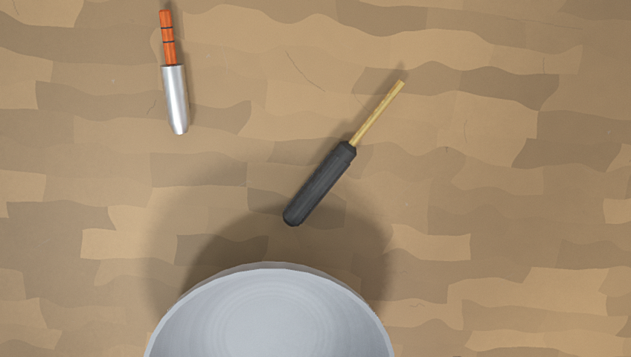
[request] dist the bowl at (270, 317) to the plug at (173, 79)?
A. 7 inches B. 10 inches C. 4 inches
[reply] A. 7 inches
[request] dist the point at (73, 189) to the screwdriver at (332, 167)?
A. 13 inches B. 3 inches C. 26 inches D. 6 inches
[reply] D. 6 inches
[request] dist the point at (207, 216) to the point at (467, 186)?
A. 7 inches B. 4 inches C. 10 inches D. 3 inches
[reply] A. 7 inches
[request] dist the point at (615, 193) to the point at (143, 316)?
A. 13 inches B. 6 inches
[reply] A. 13 inches
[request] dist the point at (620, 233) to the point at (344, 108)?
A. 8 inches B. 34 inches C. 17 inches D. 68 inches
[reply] A. 8 inches
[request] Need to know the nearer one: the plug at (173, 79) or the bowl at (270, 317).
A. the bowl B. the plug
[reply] B. the plug
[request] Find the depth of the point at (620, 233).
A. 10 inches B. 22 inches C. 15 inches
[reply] C. 15 inches
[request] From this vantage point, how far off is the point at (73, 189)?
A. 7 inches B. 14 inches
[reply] B. 14 inches
